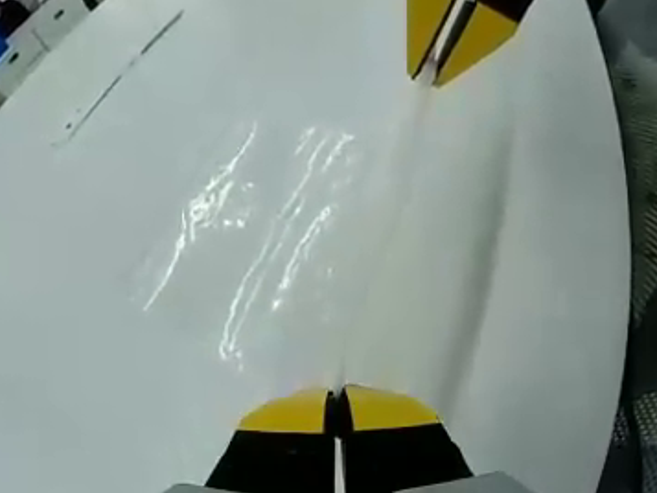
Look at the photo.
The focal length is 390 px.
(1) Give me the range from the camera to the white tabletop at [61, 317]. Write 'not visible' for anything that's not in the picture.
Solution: around 276 millimetres
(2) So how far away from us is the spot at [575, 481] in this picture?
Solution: around 134 millimetres
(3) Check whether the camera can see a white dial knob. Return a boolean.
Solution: false
